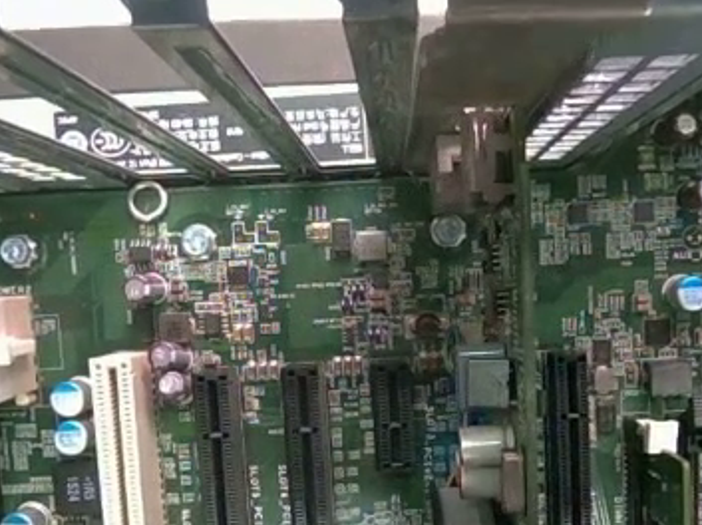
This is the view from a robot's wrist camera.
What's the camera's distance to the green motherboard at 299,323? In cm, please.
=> About 18.8cm
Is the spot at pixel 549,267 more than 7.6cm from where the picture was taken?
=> Yes
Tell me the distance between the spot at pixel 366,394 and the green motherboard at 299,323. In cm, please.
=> About 2.3cm
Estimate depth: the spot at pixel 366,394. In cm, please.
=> About 18.6cm
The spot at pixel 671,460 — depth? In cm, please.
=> About 15.8cm
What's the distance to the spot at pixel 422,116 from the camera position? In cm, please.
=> About 12.4cm
